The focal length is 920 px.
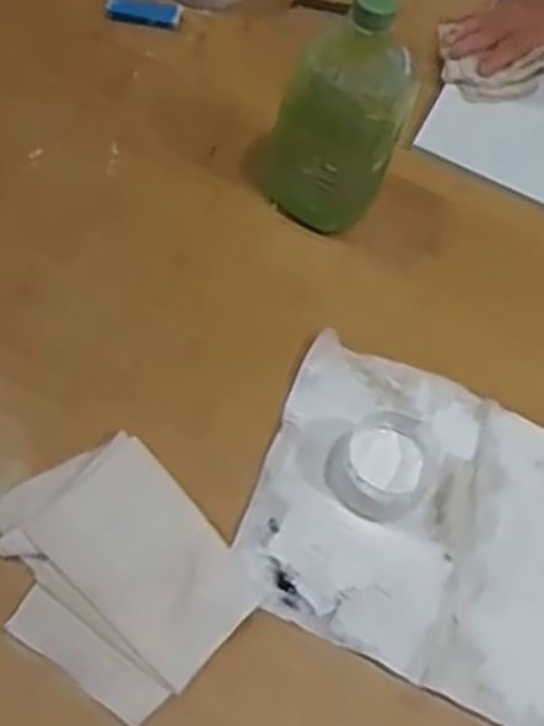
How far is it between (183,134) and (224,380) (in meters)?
0.237

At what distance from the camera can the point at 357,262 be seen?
30.06 inches

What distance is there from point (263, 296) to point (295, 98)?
155mm

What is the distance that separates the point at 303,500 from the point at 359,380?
0.103 meters

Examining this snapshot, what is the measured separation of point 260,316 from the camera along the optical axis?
28.07 inches

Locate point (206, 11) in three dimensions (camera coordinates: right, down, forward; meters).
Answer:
(-0.062, -0.337, 0.843)

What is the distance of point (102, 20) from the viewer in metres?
0.844

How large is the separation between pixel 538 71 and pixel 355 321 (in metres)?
0.310

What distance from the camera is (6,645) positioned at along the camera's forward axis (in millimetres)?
571

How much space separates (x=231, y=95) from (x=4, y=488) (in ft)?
1.323

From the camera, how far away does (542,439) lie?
691mm

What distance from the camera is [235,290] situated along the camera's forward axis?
71.0 cm

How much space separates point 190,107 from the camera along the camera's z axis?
0.798 m

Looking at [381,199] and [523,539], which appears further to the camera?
[381,199]

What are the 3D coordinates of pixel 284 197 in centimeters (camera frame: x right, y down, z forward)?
(0.9, -13.5, 73.0)

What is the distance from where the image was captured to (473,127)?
83.4cm

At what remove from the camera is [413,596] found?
63.0 centimetres

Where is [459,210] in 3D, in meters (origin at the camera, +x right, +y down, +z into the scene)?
(0.162, -0.136, 0.806)

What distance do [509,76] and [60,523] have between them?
0.571 meters

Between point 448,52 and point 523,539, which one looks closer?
point 523,539
